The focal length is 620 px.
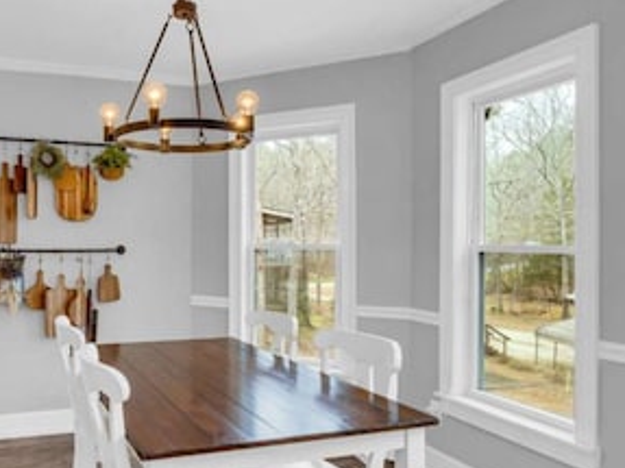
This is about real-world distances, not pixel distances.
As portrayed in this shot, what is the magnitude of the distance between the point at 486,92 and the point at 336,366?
198 cm

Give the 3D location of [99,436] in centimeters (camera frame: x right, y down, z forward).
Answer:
(-64, 61, 175)

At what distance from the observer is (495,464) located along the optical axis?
323cm

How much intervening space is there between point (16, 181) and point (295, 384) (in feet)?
8.00

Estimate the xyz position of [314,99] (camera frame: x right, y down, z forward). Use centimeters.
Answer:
(-2, -88, 417)

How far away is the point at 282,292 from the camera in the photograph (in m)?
4.28

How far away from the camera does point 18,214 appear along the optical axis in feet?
12.4

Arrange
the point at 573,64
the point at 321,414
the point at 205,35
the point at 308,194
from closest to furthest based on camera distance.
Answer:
the point at 321,414
the point at 573,64
the point at 205,35
the point at 308,194

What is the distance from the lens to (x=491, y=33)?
3.34 metres

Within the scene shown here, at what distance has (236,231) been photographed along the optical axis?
14.1 ft

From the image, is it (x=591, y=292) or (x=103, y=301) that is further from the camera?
(x=103, y=301)

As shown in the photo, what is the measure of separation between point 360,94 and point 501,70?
3.27ft

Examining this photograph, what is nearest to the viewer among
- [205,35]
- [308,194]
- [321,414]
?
[321,414]

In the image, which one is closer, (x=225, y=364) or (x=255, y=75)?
(x=225, y=364)

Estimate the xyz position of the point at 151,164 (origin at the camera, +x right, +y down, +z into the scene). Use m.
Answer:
(-1.16, -0.50, 4.32)

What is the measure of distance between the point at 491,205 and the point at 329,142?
3.83 feet

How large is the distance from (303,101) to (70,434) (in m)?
2.72

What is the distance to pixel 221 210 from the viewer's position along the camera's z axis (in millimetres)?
4387

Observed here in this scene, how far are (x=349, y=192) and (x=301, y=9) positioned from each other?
3.95ft

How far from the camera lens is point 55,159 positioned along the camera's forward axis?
3808mm

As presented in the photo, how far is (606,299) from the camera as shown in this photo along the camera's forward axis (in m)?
2.76

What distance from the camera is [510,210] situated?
3364mm

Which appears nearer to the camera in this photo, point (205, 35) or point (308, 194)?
point (205, 35)
